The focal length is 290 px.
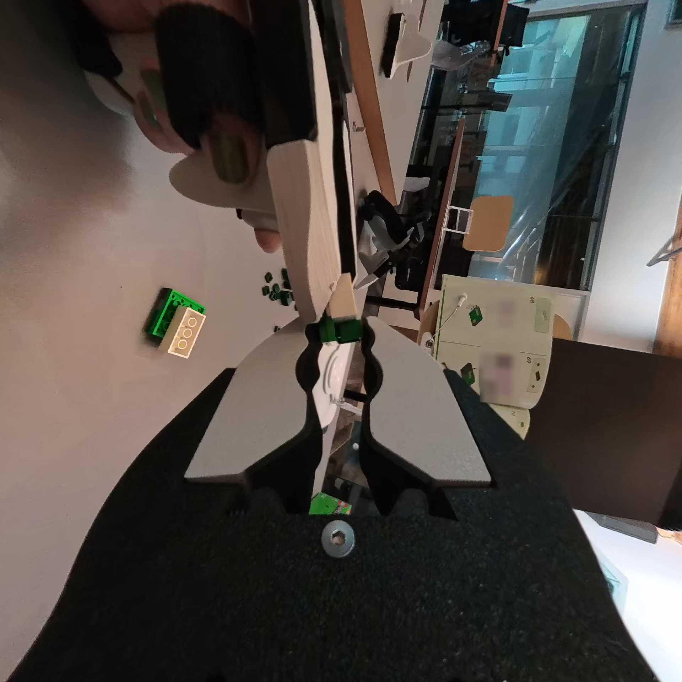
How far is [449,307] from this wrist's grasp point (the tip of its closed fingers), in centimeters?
34.6

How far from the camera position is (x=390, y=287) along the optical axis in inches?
158.34

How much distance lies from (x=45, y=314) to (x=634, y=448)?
2.381 feet

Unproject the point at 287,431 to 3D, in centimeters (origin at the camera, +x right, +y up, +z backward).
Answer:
(-1.4, -2.3, -7.3)

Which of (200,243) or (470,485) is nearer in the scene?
(470,485)

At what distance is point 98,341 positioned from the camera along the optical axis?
15.8 cm

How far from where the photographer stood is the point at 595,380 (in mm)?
451

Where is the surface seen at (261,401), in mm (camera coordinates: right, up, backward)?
(-23, -17, -82)

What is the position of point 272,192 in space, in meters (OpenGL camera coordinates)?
(-0.022, 0.048, -0.093)

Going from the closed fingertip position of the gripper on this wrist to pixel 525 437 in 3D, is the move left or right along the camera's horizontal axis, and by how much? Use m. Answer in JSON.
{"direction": "right", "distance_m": 0.303}

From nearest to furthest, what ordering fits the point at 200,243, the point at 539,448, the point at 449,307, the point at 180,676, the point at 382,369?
the point at 180,676, the point at 382,369, the point at 200,243, the point at 449,307, the point at 539,448

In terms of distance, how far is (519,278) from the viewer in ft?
12.15

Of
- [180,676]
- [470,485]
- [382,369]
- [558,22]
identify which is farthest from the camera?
[558,22]

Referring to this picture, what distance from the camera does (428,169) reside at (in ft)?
7.00

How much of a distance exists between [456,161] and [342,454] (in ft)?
10.84

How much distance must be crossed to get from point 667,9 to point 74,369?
6516 mm

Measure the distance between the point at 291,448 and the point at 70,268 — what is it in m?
0.15

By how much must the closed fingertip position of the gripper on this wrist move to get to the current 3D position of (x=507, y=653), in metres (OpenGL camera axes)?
(0.022, -0.051, 0.105)

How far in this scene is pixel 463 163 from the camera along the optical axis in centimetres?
410.1

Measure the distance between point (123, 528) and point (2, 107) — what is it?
0.535 feet

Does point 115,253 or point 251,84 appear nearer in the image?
point 251,84

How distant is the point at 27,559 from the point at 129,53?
24.0 centimetres

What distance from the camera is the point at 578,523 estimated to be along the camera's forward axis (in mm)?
56

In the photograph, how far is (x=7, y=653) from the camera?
0.484 ft

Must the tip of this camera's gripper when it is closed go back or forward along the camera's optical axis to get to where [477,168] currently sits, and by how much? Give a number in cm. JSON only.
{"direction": "forward", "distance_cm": 387.5}

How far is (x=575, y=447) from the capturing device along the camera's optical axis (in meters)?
0.47

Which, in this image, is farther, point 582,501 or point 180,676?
point 582,501
